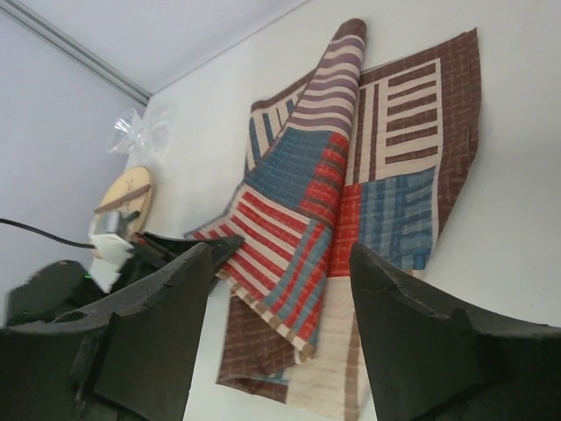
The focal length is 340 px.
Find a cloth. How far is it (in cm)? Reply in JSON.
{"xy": [361, 157], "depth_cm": 39.5}
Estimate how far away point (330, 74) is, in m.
0.462
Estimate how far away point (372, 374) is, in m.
0.113
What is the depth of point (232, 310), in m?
0.409
